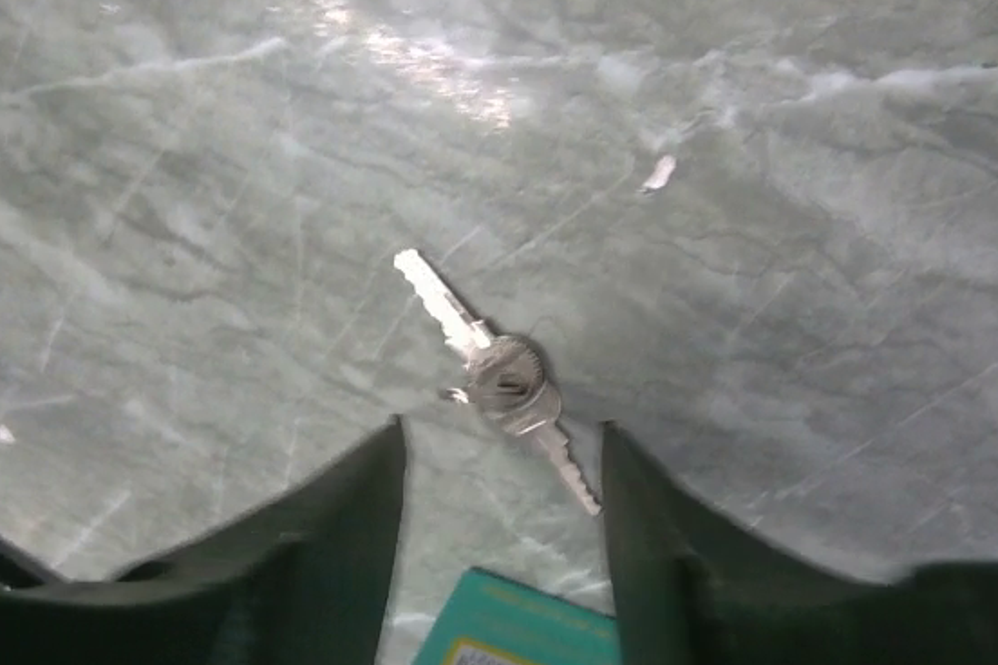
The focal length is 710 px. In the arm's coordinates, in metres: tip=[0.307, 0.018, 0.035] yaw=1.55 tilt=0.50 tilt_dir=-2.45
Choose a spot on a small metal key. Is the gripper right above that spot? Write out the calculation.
Small metal key: at (508, 387)
Where the gripper would land: (535, 391)
Offset right in the image ≈ -0.007 m
Offset up in the image ≈ 0.000 m
Image right, in the arm's axes = (cos(yaw), sin(yaw)) = (cos(1.55), sin(1.55)) = (0.021, 1.000)
Image up, in the arm's axes = (-sin(yaw), cos(yaw)) = (-1.000, 0.021)
Move = offset right × image right + offset up × image up = -0.007 × (0.021, 1.000) + 0.000 × (-1.000, 0.021) = (0.000, -0.007) m
Goal = tip + move = (0.307, 0.018) + (0.000, -0.007) = (0.307, 0.011) m
Length of the move = √(0.000² + (-0.007)²) = 0.007 m
Lined up (within 0.02 m)? 0.007 < 0.02, so yes
